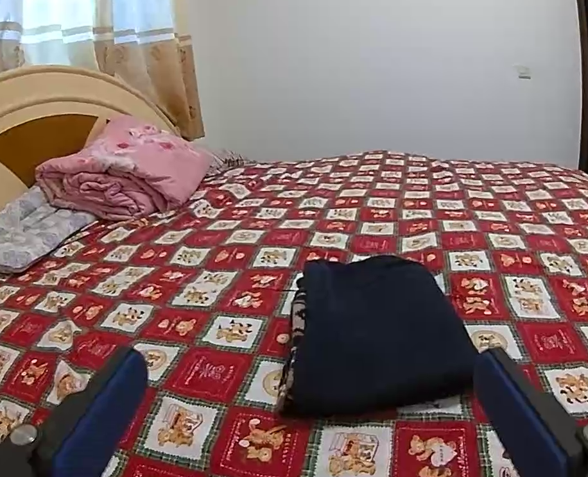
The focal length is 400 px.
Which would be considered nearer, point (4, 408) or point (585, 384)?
point (585, 384)

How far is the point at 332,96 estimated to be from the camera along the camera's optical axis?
2313 millimetres

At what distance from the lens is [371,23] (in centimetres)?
211.4

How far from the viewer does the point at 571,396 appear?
341 mm

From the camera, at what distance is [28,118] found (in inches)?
41.35

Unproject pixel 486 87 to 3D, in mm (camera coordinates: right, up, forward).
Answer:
(1189, 944, 2106)

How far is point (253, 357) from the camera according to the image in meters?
0.491

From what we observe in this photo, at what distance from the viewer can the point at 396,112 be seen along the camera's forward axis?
7.456ft

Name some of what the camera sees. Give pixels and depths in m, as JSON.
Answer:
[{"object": "dark navy garment", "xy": [374, 333], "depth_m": 0.442}, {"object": "folded pink blanket", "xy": [127, 176], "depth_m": 1.097}, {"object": "red checked bedspread", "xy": [544, 263], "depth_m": 0.634}, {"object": "grey pillow", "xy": [15, 234], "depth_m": 0.913}]

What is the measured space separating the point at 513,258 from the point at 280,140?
197.1 centimetres

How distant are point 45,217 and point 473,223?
119.5 cm

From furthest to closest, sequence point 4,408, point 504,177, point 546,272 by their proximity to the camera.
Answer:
point 504,177 → point 546,272 → point 4,408

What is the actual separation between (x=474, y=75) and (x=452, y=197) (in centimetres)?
151.0

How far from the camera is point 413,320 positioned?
0.457 m

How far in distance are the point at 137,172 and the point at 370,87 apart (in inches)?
65.26

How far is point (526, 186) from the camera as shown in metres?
1.110

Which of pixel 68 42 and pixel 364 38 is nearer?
pixel 68 42

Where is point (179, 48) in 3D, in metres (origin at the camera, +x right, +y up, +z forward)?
(-0.608, 0.996, 1.832)
